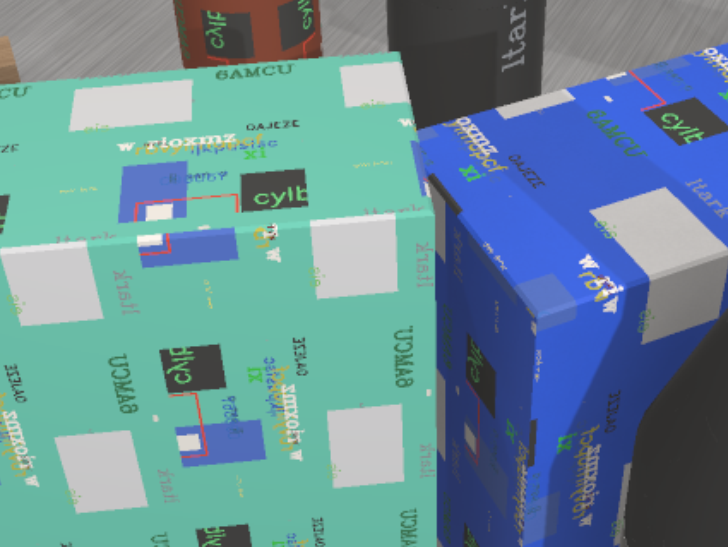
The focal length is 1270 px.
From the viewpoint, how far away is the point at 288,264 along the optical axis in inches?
9.14

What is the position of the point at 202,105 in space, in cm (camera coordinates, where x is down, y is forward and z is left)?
(-3.4, 25.6, 3.3)

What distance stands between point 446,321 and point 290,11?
0.235m

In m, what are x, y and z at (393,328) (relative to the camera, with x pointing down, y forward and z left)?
(0.011, 0.245, -0.006)

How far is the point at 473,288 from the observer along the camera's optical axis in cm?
28.1

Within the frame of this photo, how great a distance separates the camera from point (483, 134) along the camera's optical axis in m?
0.299

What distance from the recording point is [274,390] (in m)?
0.253

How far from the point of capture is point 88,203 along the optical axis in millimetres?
233

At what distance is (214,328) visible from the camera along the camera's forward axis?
9.48 inches

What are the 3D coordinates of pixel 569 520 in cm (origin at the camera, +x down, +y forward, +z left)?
(5.8, 30.2, -4.9)

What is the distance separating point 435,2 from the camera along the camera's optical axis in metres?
0.450

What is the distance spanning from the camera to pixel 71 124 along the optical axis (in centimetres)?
25.3

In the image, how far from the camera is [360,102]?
25.5 centimetres
